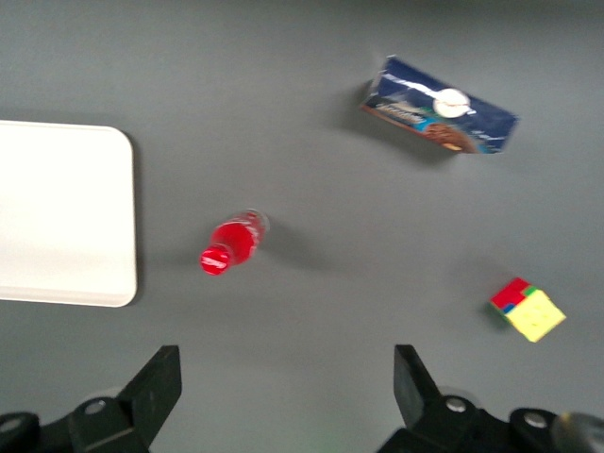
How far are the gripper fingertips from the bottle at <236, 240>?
257mm
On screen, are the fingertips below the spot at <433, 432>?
no
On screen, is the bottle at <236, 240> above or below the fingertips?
above
